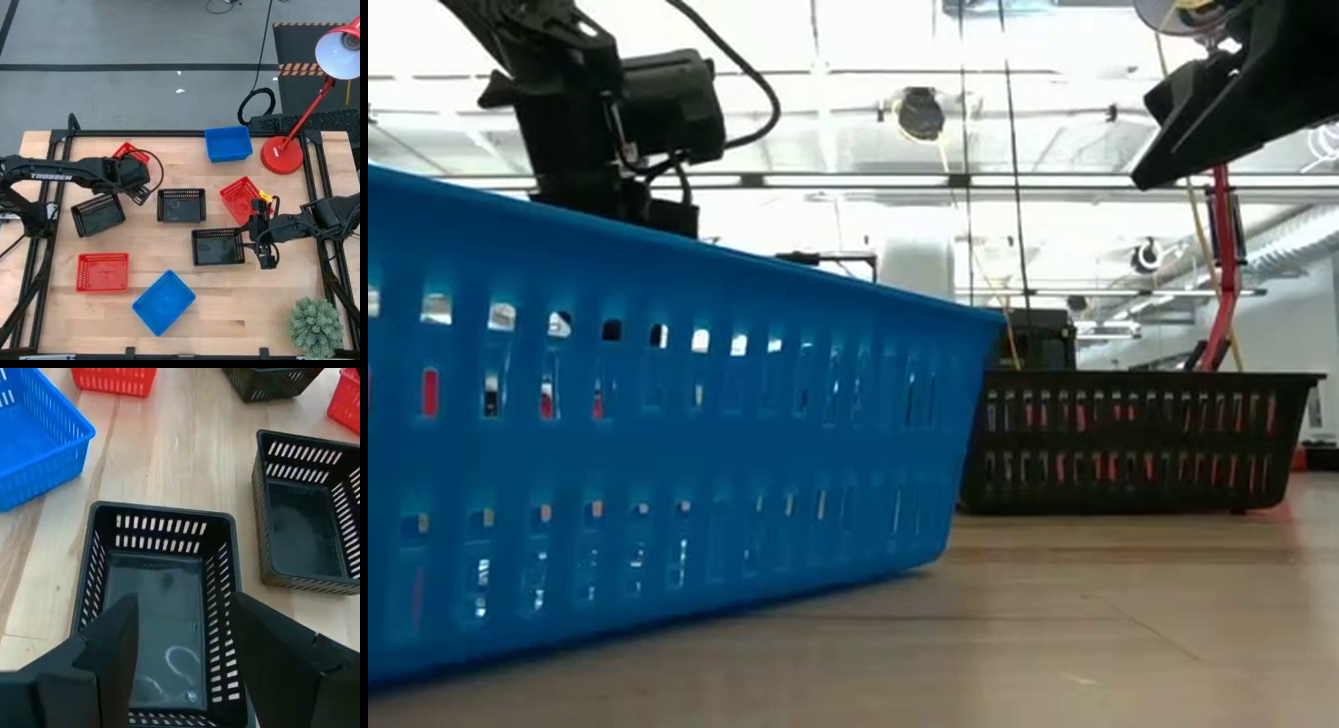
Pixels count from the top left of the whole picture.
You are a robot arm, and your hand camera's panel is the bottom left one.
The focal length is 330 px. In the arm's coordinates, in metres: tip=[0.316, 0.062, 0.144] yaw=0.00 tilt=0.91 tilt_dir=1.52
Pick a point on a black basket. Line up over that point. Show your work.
Black basket: pixel (166, 598)
Going straight down, the gripper lands at: (155, 681)
Error right in the picture ≈ 0.009 m
Error up in the picture ≈ 0.065 m
Picture right, in the arm's axes = (cos(yaw), sin(yaw)) = (cos(0.00), sin(0.00)) = (1.000, 0.000)
Picture up, in the arm's axes = (-sin(yaw), cos(yaw)) = (0.000, 1.000)
Move = error right × picture right + error up × picture up = 0.009 × (1.000, 0.000) + 0.065 × (0.000, 1.000) = (0.009, 0.065) m
New position = tip + move = (0.316, 0.062) + (0.009, 0.065) = (0.325, 0.127) m
Distance to move = √(0.009² + 0.065²) = 0.066 m
Lined up before the move (within 0.02 m)? 0.066 ≥ 0.02, so no
